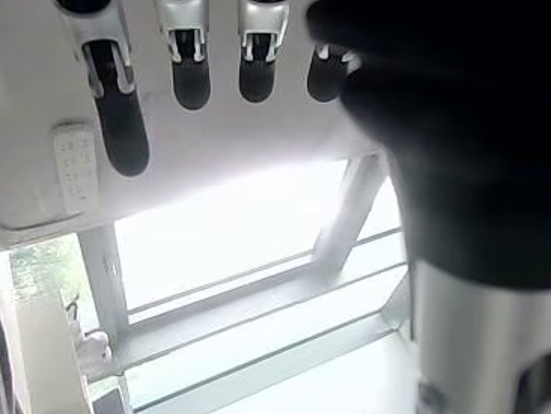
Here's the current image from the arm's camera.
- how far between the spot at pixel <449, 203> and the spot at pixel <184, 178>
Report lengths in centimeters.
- Roughly 106 centimeters.
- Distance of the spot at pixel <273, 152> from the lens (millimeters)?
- Roughly 1163 millimeters.
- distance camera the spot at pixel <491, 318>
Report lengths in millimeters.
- Roughly 71 millimeters.
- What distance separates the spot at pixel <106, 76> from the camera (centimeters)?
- Roughly 14 centimeters.
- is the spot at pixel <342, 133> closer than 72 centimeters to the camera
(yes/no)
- No.
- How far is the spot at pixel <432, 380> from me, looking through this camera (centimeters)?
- Roughly 8 centimeters.
